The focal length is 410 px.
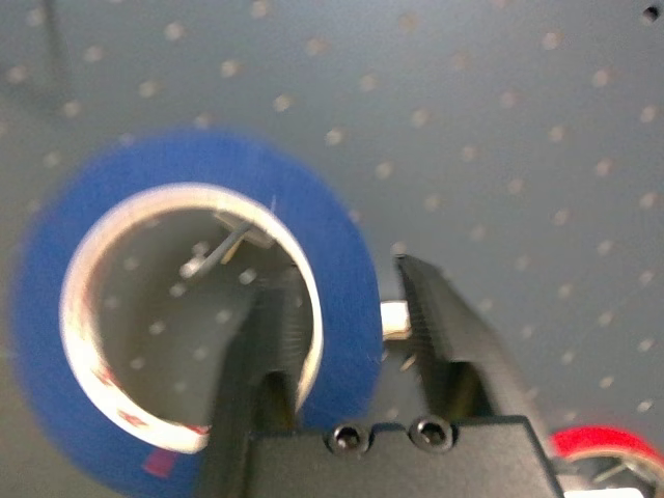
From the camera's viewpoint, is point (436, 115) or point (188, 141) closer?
point (188, 141)

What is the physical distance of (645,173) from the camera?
19.2cm

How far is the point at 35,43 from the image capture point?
0.193 m

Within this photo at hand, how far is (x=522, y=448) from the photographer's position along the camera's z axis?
64 mm

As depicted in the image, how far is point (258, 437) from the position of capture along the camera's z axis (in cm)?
6.7

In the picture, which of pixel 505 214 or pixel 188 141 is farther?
pixel 505 214

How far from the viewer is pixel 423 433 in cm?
6.8

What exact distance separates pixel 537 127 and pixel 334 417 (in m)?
0.163

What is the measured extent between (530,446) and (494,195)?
0.159 m

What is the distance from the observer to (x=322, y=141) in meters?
0.209

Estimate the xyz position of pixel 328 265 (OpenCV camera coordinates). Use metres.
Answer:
(0.001, 0.005, 0.124)

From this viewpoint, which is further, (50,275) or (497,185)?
(497,185)

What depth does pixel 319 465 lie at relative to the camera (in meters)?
0.063

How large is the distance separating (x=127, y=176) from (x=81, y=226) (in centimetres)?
2.0

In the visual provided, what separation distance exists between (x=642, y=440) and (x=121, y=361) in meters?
0.300

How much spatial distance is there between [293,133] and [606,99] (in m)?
0.148

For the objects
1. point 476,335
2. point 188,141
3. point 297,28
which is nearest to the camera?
point 476,335

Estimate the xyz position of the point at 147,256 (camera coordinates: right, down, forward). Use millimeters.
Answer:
(-103, 5, 234)

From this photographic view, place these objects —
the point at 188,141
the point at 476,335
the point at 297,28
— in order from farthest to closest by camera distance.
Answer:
1. the point at 297,28
2. the point at 188,141
3. the point at 476,335

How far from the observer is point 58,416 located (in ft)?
0.393

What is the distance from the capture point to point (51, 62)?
19.6 cm

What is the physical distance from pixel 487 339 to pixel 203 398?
0.225 m

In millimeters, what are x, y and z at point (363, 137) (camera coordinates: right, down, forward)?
(19, -56, 207)
